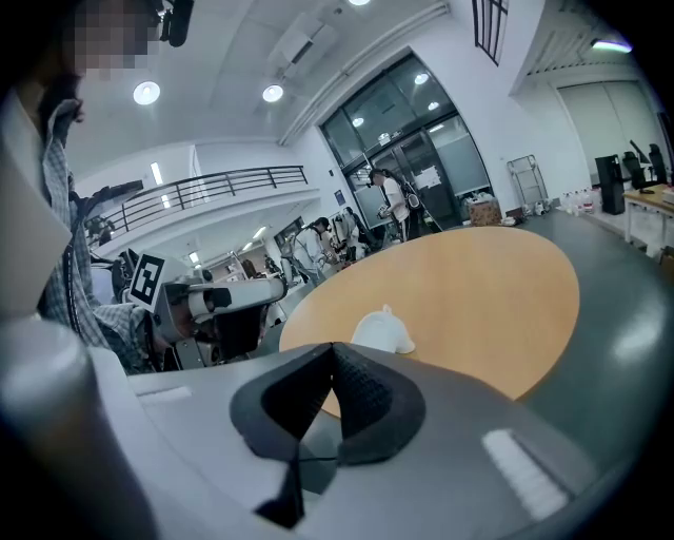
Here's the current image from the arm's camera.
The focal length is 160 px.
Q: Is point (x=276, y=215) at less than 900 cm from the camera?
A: yep
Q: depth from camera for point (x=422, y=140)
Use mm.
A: around 2499 mm
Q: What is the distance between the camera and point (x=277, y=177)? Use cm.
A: around 344.2 cm
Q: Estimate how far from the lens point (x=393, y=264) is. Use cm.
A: around 69.1 cm
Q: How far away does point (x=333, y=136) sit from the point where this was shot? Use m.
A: around 3.489 m
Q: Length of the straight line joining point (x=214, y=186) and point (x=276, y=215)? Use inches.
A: around 63.8 in
